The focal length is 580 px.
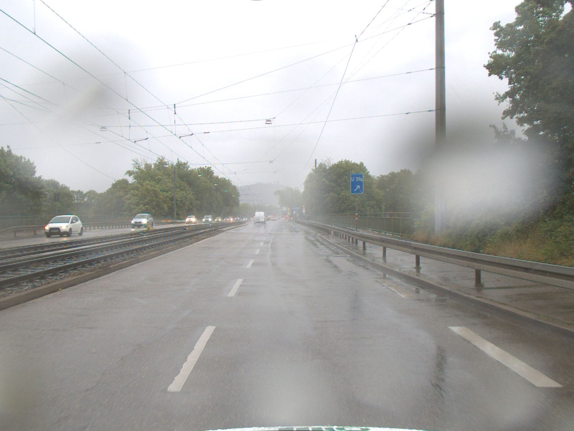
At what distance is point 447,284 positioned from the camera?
476 inches

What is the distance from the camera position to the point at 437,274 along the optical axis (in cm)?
1401

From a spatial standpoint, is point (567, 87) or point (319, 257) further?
point (319, 257)

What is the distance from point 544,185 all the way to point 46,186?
158 ft

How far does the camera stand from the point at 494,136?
1004 inches

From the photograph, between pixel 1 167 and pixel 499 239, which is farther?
pixel 1 167

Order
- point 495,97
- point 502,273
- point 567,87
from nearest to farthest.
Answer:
1. point 502,273
2. point 567,87
3. point 495,97

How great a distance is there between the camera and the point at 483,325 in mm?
8095

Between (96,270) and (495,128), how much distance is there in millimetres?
18362

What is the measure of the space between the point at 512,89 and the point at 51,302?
70.4ft

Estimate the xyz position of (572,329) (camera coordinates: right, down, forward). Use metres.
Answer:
(3.75, 1.43, 7.57)

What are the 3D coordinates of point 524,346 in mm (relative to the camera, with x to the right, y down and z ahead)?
(2831, 1483, 6873)

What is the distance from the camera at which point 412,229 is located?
3057 centimetres

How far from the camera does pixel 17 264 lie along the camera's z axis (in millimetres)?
15385

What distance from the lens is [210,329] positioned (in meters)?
7.64

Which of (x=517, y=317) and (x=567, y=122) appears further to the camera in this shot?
(x=567, y=122)

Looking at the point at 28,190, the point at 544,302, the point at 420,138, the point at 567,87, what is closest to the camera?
the point at 544,302

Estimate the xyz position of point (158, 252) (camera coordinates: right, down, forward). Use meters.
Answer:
(-4.63, 1.27, 20.86)

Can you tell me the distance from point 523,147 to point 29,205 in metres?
46.7

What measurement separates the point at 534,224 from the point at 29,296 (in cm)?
1524

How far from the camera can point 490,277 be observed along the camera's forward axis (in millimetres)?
12938

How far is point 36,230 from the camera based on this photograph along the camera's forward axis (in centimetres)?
4565

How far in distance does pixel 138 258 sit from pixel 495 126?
53.2 ft
